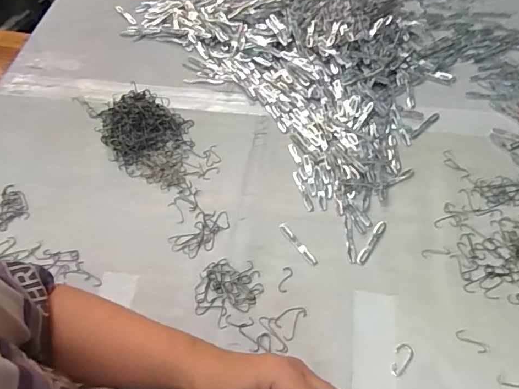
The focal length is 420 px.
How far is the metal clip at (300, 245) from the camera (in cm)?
54.4
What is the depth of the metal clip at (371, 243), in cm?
53.7
